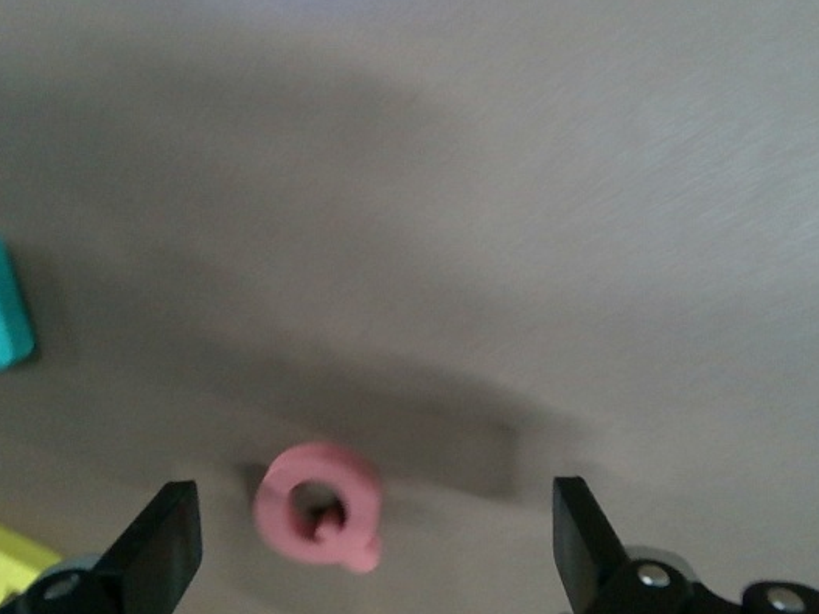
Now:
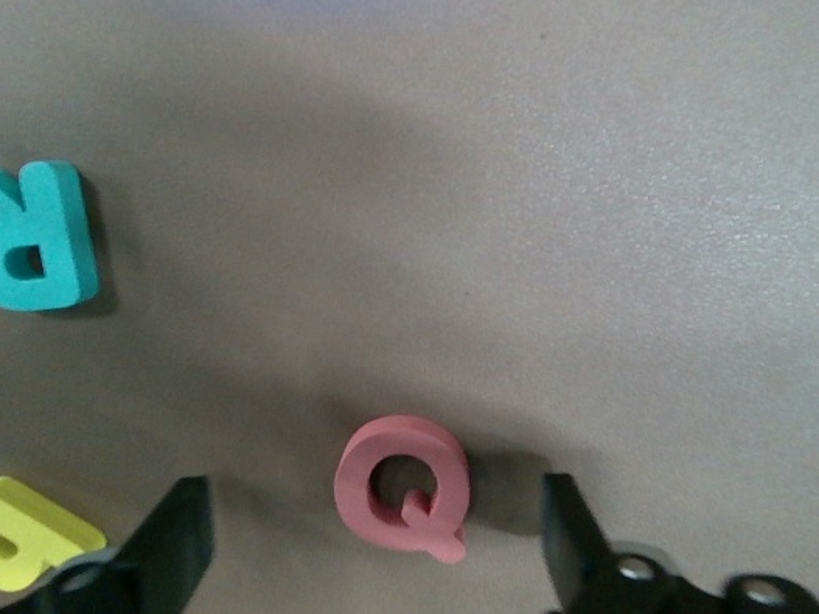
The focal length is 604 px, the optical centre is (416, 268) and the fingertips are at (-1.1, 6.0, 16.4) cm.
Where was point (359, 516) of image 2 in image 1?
[278, 534]
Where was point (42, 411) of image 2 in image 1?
out of view
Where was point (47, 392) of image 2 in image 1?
out of view
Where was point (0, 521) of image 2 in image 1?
out of view
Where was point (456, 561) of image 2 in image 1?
[369, 570]
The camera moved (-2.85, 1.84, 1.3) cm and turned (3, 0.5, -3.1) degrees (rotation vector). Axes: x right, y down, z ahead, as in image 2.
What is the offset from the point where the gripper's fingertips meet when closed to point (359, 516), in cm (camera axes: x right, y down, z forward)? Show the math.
Same point in image 1: (278, 534)
Lens distortion: small
With the camera's turn undone = (278, 534) rotated by (-3, -0.5, 3.1) degrees = (254, 565)
Disparity in x = 254 - 359 = -105 px
Pixels from centre = 254 - 416 = -162 px
Depth = (focal length * move right - pixels from centre * move ahead) / disparity = (604 * (-2.85) - (-162) * 1.3) / (-105) = (-1721.4 - (-210.6)) / (-105) = -1510.8 / (-105) = 14.4 cm
Right of the camera = (x - centre x) * depth / focal length = (359 - 416) * 14.4 / 604 = -1.4 cm
Down from the camera = (y - centre y) * depth / focal length = (516 - 268) * 14.4 / 604 = 5.9 cm
Offset = (right, down, depth) - fingertips = (-1.4, 5.9, 14.4) - (-1.1, 6.0, 16.4) = (-0.3, -0.1, -2.0) cm
Between the fingers? yes
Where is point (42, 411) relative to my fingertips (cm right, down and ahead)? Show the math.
Same point in image 1: out of view, so can't triangulate
Depth by eye ≈ 15.4 cm
Right of the camera ≈ -9.7 cm
Down from the camera ≈ 3.7 cm
Offset = (right, down, depth) - fingertips = (-9.7, 3.7, 15.4) - (-1.1, 6.0, 16.4) = (-8.6, -2.3, -1.0) cm
Between the fingers? no
